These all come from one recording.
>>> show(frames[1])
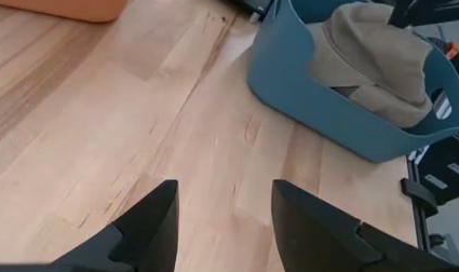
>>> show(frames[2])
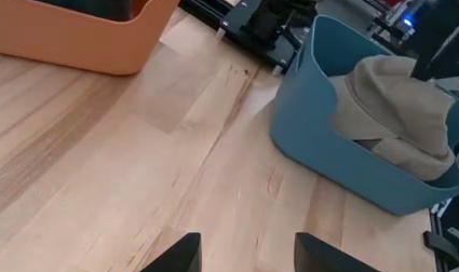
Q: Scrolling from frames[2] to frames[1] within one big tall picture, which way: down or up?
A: down
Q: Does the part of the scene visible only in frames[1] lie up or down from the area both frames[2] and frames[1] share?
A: down
